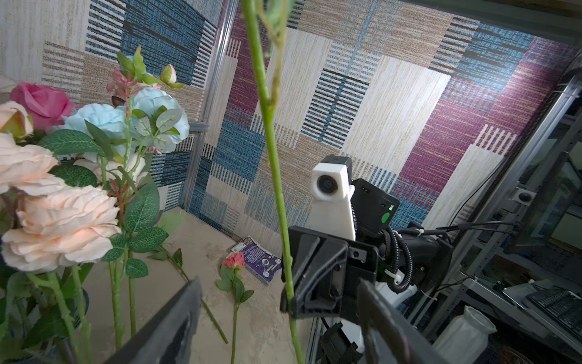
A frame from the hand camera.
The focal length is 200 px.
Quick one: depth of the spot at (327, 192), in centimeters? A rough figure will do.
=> 21 centimeters
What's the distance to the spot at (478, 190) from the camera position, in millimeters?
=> 603 millimeters
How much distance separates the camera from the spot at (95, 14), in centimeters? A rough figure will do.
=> 45 centimeters
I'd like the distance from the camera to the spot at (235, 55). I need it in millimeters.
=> 794 millimeters
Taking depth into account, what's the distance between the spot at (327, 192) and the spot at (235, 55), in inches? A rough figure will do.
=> 30 inches
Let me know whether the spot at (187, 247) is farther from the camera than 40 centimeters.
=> Yes
